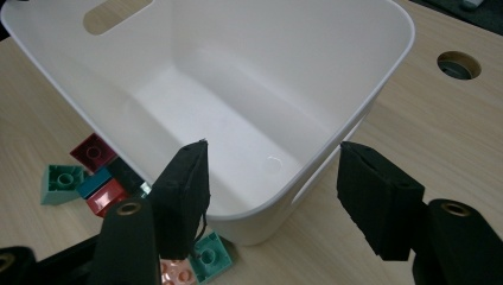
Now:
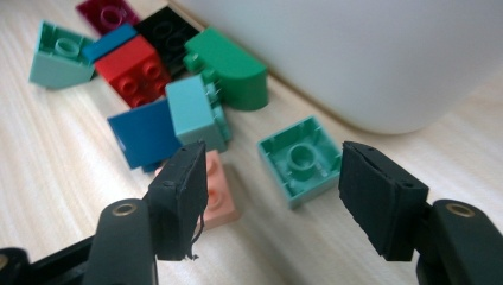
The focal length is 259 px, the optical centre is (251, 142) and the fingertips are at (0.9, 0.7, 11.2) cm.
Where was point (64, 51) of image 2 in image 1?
[63, 182]
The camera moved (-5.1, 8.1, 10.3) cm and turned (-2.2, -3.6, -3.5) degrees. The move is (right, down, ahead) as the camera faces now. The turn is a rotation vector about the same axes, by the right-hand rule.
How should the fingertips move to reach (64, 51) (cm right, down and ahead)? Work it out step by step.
Match in image 1: (63, 182)
Lens distortion: small
With the camera's turn undone = (63, 182) rotated by (2.2, 3.6, 3.5) degrees = (86, 160)
Shift in y = 160 − 51 = 109 px
Pixels from centre = 160 − 142 = 18 px
Depth = (focal length × move down − pixels from centre × move ahead) ÷ shift = (259 × 8.1 − 18 × 10.3) ÷ 109 = (2097.9 − 185.4) ÷ 109 = 1912.5 ÷ 109 = 17.5 cm
Right of the camera = (x − centre x) × depth ÷ focal length = (64 − 251) × 17.5 ÷ 259 = -12.6 cm
Down from the camera = (y − centre y) × depth ÷ focal length = (51 − 142) × 17.5 ÷ 259 = -6.1 cm
Offset = (right, down, depth) − fingertips = (-12.6, -6.1, 17.5) − (0.9, 0.7, 11.2) = (-13.5, -6.8, 6.3) cm
Between the fingers? no
